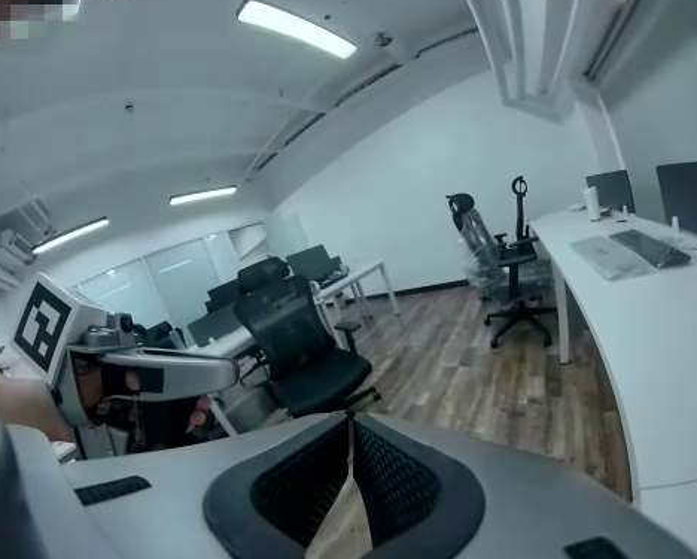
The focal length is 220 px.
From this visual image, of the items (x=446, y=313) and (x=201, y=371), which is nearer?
(x=201, y=371)

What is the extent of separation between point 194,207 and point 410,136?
3839 mm

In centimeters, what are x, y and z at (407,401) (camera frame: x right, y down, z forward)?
(38.9, 79.7, 131.6)

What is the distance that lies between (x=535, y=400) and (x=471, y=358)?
60.2cm

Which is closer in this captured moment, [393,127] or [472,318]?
[472,318]

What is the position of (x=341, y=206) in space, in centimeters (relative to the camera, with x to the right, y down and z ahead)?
(-11.3, -123.1, 373.3)

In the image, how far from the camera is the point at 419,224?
303.6cm

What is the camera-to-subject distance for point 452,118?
233.3 centimetres

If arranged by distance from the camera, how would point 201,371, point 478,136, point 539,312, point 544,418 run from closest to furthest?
point 201,371 < point 544,418 < point 539,312 < point 478,136

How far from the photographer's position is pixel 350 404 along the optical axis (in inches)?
52.66

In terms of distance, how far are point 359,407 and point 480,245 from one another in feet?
4.693

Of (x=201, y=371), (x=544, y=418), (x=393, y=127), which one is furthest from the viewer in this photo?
(x=393, y=127)

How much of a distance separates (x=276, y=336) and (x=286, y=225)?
3722mm

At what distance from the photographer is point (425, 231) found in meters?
3.024

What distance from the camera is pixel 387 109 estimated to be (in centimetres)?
275.6

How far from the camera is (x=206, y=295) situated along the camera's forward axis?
3.669 meters

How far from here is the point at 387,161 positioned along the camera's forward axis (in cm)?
301.7

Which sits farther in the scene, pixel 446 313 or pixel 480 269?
pixel 446 313

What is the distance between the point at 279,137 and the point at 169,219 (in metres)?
2.500

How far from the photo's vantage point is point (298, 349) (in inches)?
54.31

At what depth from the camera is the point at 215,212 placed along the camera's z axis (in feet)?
13.168

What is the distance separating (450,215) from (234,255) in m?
3.882

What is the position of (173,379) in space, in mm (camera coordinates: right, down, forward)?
(-130, 70, 131)
